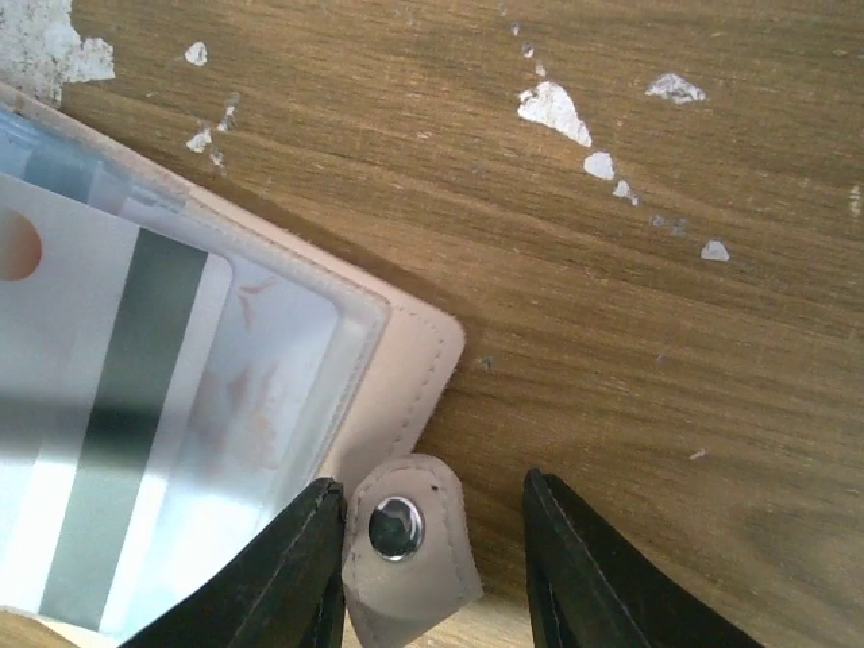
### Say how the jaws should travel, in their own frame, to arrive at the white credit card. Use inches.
left: 2.4; up: 1.2; forward: 0.7

